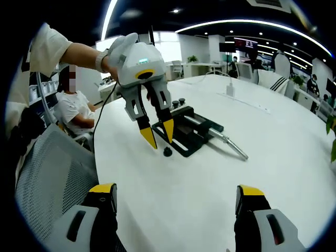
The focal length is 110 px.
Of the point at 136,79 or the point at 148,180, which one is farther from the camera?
the point at 148,180

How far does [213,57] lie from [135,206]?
5.317 m

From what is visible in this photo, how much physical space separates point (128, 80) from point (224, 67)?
175.08 inches

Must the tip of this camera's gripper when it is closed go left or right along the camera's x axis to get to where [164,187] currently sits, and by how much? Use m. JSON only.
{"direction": "left", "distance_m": 0.020}

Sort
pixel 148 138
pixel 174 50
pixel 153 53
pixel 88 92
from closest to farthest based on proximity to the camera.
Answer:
pixel 153 53
pixel 148 138
pixel 88 92
pixel 174 50

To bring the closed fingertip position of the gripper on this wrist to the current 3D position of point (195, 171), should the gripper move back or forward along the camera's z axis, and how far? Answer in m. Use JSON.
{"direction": "forward", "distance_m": 0.062}

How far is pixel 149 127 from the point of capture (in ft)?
0.651

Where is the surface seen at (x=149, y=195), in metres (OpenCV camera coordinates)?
(-0.040, 0.102, 0.159)

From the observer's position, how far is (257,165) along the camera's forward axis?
0.559ft

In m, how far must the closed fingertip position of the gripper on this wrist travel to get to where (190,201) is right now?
0.050

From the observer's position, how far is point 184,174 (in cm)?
18.7

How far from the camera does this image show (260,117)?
0.305 meters

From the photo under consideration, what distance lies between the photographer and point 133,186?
0.572 ft

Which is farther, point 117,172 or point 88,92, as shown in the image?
point 88,92

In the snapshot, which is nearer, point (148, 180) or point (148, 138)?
point (148, 180)

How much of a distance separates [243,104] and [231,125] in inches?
8.09

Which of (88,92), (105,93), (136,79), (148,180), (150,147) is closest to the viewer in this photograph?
(136,79)

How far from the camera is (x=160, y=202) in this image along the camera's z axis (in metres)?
0.149

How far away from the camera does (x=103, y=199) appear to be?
2.65 inches

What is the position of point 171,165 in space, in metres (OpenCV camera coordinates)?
(-0.005, 0.061, 0.206)

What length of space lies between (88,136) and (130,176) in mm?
821

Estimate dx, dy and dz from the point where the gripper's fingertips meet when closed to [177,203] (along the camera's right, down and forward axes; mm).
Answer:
(2, 44, 20)

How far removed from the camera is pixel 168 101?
0.656 ft

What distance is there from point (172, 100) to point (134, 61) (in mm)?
369

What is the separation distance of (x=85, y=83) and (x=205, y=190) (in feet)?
14.800

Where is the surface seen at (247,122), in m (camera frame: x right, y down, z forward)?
(0.230, -0.036, 0.293)

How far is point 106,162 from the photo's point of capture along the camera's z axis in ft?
0.735
